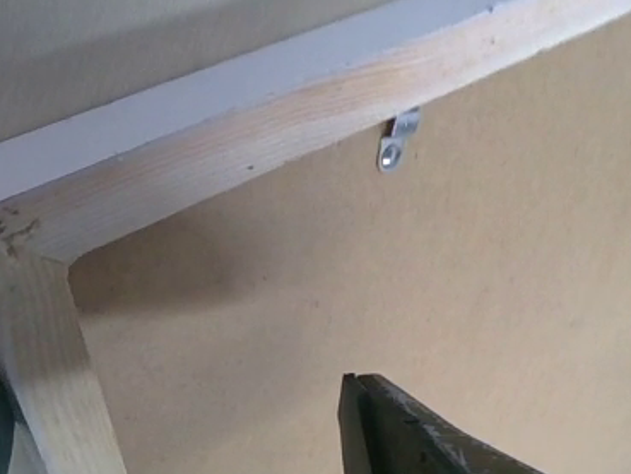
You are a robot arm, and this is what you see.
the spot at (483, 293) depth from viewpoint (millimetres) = 233
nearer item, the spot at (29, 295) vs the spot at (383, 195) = spot at (29, 295)
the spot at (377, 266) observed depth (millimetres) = 195
